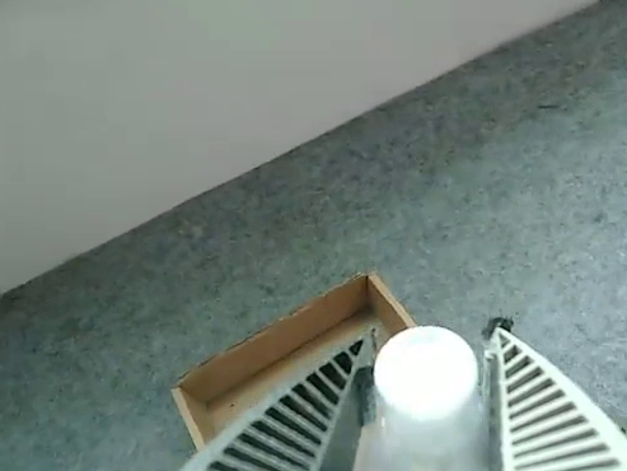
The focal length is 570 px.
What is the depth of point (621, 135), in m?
0.523
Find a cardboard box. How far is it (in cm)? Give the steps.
Pixel: (234, 378)
Edges: (182, 416), (392, 295)
Size in the image = √((392 − 182)² + (416 − 295)²) = 242 px
Physical size ≈ 15.5 cm
Distance = focal length × physical size / size in the image = 570 × 15.5 / 242 = 36.5 cm
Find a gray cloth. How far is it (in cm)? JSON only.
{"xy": [562, 186], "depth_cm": 49.5}
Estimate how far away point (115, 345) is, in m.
0.435
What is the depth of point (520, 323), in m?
0.425
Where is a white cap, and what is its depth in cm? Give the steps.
Pixel: (426, 372)
Edges: (374, 373), (477, 373)
Size in the image = 477 − 374 = 103 px
Physical size ≈ 2.2 cm
Distance = focal length × physical size / size in the image = 570 × 2.2 / 103 = 12.2 cm
